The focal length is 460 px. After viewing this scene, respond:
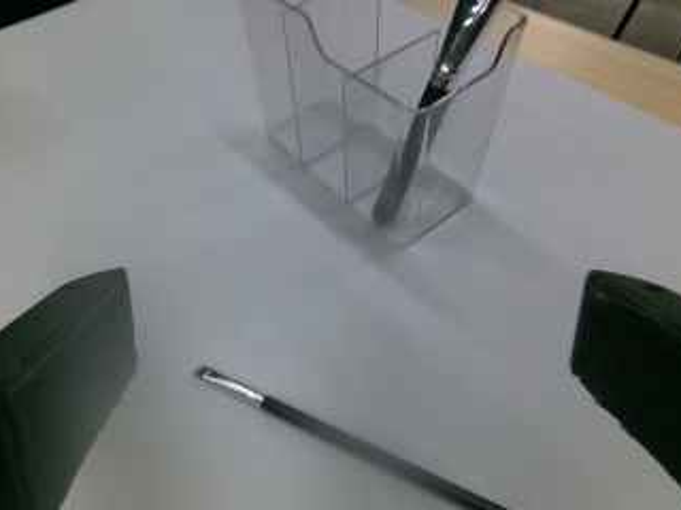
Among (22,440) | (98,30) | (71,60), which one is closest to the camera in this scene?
(22,440)

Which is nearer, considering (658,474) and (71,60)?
(658,474)

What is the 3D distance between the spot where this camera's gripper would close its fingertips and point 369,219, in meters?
0.139

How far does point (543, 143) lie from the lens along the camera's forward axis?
0.930 ft

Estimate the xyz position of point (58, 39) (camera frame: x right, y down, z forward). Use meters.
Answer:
(-0.247, -0.189, 0.385)

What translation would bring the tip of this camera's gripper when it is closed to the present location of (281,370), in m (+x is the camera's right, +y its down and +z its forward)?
(-0.027, 0.045, 0.091)

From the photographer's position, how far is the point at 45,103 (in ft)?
1.082

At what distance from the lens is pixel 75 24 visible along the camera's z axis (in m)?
0.401

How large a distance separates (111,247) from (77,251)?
0.019m

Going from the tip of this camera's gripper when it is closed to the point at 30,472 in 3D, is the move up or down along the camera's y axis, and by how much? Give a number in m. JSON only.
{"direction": "down", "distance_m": 0.019}

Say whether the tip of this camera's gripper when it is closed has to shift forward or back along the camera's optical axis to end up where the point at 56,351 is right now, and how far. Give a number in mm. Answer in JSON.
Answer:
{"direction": "back", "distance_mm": 58}

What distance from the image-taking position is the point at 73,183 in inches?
10.95

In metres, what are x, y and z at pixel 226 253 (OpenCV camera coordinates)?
(-0.061, -0.001, 0.242)

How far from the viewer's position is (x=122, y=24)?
15.59 inches

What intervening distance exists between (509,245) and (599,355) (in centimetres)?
16.1

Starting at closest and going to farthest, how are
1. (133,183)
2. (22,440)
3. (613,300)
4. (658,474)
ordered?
(22,440)
(613,300)
(658,474)
(133,183)

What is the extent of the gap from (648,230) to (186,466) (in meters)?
0.246

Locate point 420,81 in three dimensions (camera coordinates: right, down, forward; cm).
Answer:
(3.8, -8.3, 22.5)

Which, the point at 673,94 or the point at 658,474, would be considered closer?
the point at 658,474

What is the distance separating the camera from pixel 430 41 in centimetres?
21.3

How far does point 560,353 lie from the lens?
20.5 cm

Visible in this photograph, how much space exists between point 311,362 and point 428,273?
0.073 metres

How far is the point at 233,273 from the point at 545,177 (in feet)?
0.595

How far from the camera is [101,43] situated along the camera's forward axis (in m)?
0.379

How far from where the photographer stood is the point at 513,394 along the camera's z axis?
7.70 inches

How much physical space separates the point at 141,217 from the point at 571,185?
9.55 inches

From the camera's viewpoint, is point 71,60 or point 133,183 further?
point 71,60
